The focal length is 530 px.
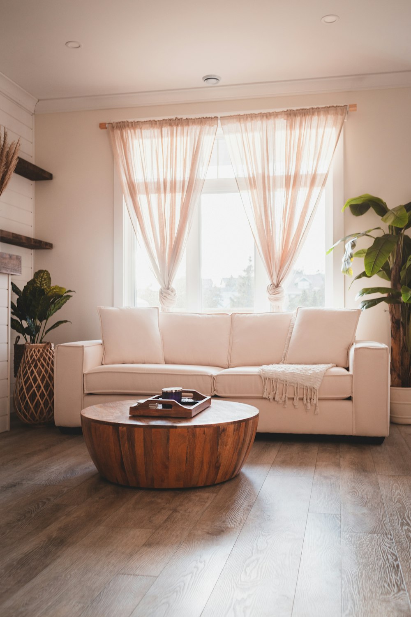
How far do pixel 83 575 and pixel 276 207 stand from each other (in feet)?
11.5

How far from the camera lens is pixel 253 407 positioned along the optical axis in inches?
109

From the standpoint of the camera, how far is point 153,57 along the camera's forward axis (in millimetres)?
4051

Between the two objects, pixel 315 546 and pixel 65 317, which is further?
pixel 65 317

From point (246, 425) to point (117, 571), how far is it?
1029 mm

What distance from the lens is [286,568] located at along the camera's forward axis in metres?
1.62

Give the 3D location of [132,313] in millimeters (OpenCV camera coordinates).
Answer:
(-572, 40, 4156)

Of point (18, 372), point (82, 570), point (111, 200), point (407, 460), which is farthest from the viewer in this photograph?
point (111, 200)

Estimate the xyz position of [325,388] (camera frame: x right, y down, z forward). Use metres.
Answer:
(0.76, 0.51, 3.37)

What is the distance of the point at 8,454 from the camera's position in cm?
308

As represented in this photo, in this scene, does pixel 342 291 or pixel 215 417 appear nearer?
pixel 215 417

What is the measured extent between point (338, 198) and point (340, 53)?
3.62 ft

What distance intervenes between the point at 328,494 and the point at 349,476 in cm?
32

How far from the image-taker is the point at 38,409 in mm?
3969

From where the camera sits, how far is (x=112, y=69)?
4.25m

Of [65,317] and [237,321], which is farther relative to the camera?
[65,317]

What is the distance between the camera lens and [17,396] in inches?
159

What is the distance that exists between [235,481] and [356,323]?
1.73m

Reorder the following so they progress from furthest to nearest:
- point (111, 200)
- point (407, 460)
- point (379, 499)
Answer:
point (111, 200) > point (407, 460) > point (379, 499)

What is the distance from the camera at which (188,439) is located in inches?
90.9

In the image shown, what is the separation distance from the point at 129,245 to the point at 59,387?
1655mm

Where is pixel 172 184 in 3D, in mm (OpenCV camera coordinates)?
(-287, -1086, 4656)

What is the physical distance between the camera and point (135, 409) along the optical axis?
8.38 feet
